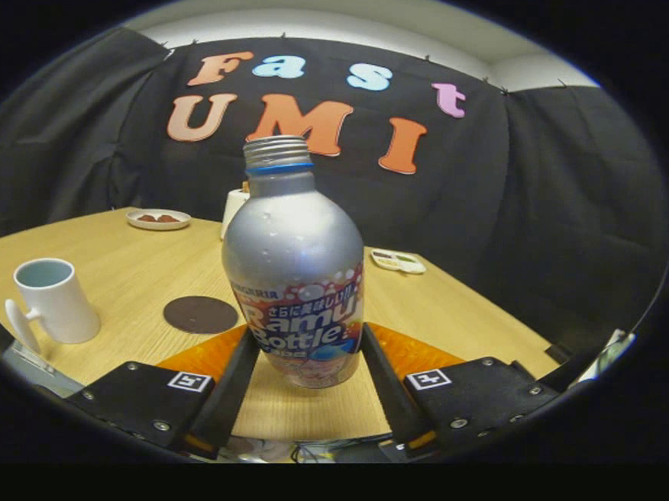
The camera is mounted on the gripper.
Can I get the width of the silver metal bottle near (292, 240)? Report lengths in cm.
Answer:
~6 cm.
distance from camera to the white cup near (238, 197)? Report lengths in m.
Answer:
~0.65 m.
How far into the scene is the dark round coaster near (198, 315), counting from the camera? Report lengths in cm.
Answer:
~26 cm.
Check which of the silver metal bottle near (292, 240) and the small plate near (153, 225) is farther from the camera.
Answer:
The small plate.
